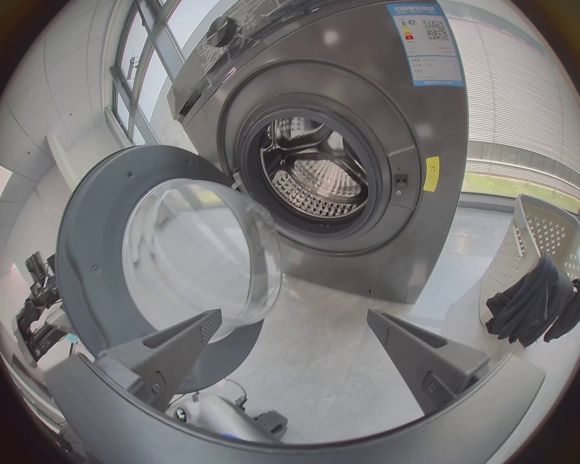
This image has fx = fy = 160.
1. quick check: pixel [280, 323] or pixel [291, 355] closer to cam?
Pixel [291, 355].
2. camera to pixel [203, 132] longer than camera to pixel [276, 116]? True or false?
True.
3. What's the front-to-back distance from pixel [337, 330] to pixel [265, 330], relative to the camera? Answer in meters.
0.093m.
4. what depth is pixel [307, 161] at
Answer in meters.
0.586m.
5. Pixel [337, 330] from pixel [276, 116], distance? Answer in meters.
0.629m.
